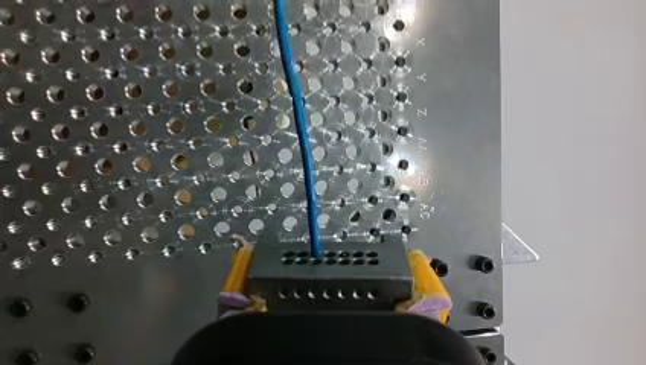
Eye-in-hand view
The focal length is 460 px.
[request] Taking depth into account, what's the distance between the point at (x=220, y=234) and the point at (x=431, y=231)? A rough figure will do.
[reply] 13 centimeters
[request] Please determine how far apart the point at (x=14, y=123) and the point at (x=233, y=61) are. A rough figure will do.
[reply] 12 centimeters
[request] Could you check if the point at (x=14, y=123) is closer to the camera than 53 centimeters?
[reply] Yes
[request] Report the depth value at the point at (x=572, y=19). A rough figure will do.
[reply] 30 centimeters
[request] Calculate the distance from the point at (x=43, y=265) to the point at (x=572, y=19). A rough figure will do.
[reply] 36 centimeters
